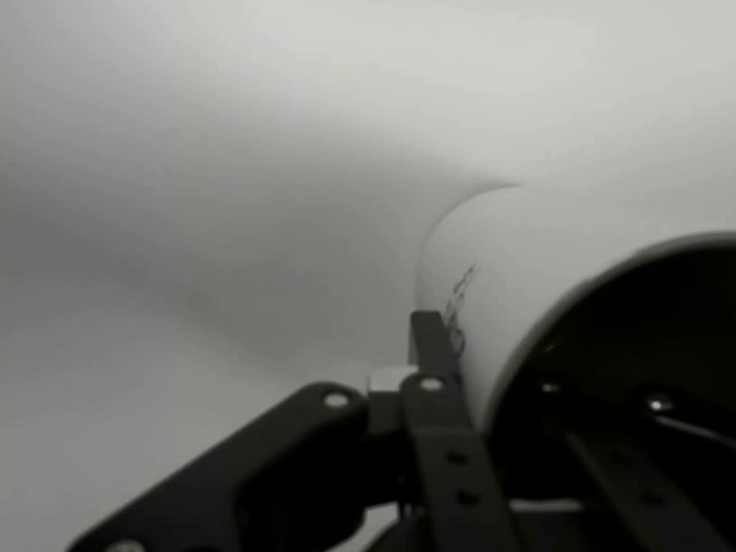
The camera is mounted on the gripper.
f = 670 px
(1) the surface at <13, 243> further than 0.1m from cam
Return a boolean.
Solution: True
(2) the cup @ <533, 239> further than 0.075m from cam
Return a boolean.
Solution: True
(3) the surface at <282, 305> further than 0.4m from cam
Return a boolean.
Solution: False
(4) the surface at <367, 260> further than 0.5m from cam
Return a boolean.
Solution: False
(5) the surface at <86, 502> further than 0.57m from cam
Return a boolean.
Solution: False
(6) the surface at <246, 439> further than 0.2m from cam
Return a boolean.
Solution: False
